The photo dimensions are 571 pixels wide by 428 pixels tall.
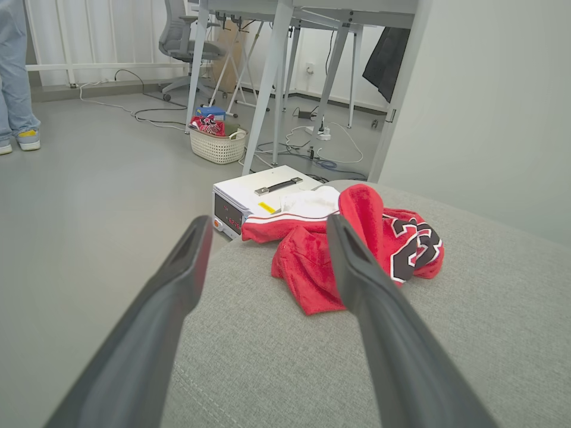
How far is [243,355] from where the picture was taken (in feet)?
0.828

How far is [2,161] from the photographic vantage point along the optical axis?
123.3 cm

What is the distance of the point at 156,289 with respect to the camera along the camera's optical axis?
73 millimetres

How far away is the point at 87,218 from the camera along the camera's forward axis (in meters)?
0.976

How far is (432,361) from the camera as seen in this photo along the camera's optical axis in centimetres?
6.0

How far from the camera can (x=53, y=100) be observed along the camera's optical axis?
2.087 meters

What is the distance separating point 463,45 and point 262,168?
100.3 centimetres

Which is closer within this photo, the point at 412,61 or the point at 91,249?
the point at 412,61

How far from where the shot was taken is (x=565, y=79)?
55.3 cm

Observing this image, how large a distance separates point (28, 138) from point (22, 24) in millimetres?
506

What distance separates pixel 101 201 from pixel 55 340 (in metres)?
0.614

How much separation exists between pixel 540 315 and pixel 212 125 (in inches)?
54.11

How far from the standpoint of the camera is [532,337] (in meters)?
0.287

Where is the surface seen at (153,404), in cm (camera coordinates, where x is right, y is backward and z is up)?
(-2.8, -6.0, -4.1)

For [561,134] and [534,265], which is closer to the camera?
[534,265]

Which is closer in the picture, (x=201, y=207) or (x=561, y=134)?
(x=561, y=134)

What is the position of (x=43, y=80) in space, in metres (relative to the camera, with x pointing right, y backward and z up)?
(-1.862, -1.990, 1.034)
